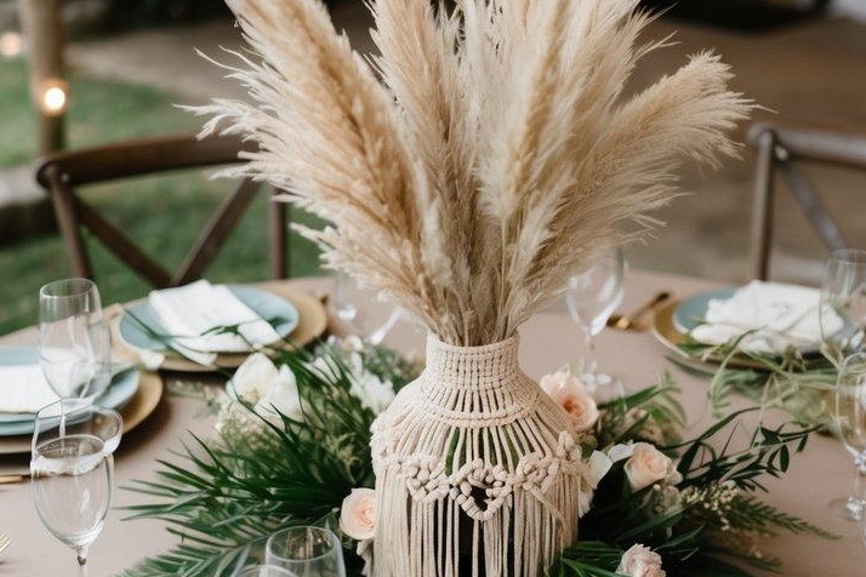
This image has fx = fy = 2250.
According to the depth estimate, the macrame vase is 2.3 m from the camera.
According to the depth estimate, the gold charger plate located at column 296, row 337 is 3.1 m from the camera.
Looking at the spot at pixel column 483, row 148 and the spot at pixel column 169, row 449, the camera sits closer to the spot at pixel column 483, row 148.
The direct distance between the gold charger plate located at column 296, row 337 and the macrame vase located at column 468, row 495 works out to 0.8 m.
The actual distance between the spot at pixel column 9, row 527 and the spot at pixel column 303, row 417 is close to 0.4 m.
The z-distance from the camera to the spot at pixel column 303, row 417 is 2.5 m.
